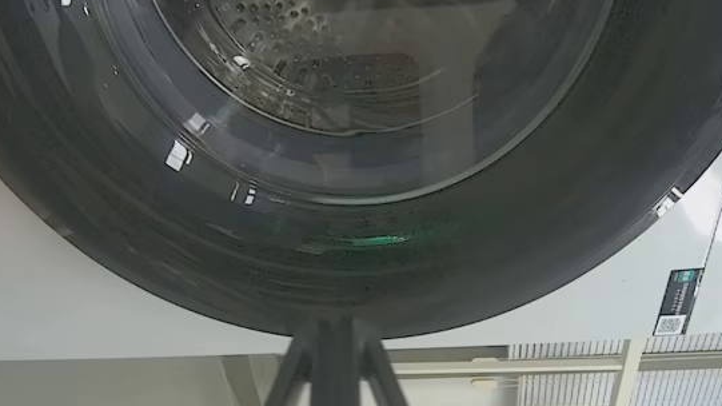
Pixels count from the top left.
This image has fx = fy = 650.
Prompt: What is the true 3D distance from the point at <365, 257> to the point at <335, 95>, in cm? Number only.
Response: 11.8

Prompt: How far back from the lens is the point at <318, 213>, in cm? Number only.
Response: 48.8

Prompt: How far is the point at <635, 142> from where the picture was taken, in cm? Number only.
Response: 40.9

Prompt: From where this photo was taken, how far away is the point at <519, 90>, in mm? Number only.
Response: 439

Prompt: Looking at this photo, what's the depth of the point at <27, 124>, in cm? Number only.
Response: 40.5

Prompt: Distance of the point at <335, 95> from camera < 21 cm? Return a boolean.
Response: false

